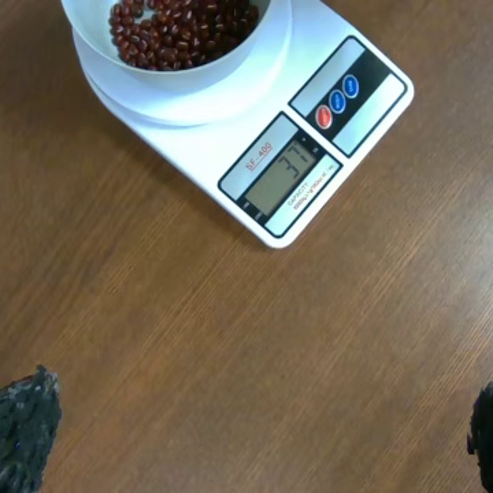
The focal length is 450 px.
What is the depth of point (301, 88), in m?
0.301
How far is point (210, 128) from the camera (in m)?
0.293
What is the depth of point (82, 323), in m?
0.300
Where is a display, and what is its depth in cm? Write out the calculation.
Position in the image: (295, 162)
Opposite edges: (256, 205), (306, 149)
Span in the image = sqrt((306 - 256)^2 + (205 - 149)^2) = 75 px
True span: about 5.1 cm
Depth = focal length * true span / span in the image = 450 * 5.1 / 75 = 30.6 cm
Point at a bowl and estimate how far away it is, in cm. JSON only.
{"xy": [204, 74], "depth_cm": 24.8}
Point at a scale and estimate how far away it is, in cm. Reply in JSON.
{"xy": [267, 136], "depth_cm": 29.6}
